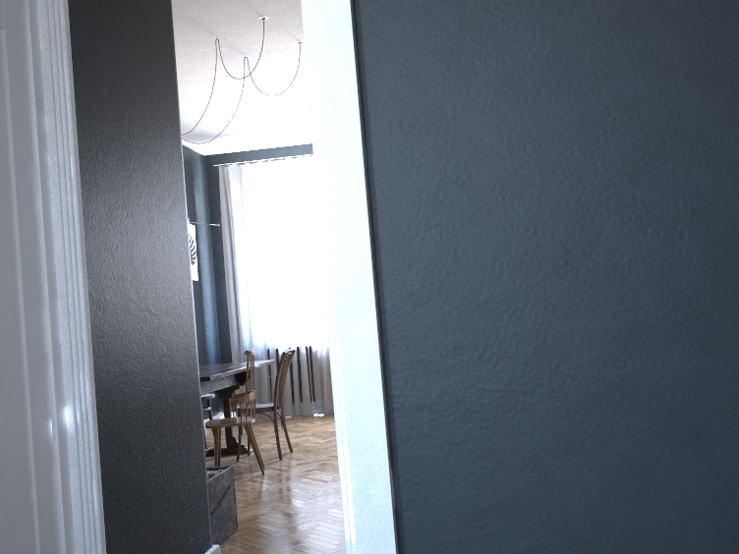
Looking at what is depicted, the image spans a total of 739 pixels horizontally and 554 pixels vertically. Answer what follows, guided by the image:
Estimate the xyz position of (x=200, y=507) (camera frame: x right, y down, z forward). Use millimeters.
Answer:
(-729, 997, 3770)

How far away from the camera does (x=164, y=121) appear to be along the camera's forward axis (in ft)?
12.3

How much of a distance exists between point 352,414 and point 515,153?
571 millimetres

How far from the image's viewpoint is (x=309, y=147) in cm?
956

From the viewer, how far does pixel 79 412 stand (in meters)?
2.72

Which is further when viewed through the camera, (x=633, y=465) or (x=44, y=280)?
(x=44, y=280)

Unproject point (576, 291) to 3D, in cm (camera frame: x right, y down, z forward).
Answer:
(38, 3, 160)

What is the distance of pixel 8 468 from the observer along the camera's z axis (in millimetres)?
2430

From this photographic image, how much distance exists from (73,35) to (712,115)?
2.22m

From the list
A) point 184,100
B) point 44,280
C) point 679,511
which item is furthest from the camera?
point 184,100

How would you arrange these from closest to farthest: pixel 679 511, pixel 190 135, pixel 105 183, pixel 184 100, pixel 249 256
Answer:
pixel 679 511, pixel 105 183, pixel 184 100, pixel 190 135, pixel 249 256

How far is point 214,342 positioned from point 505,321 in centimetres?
819

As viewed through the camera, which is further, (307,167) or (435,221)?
(307,167)

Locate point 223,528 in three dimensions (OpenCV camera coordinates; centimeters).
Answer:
(-71, 123, 425)

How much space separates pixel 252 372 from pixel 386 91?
476cm

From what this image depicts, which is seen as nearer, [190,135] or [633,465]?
[633,465]

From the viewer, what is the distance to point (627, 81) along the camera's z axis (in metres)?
1.59

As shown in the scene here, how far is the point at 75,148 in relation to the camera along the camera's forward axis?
2.78 m

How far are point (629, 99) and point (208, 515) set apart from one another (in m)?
2.90

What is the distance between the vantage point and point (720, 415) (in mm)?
1550

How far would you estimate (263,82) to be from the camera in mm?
7127

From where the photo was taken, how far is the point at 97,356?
2948mm

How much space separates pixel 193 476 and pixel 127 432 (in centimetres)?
67
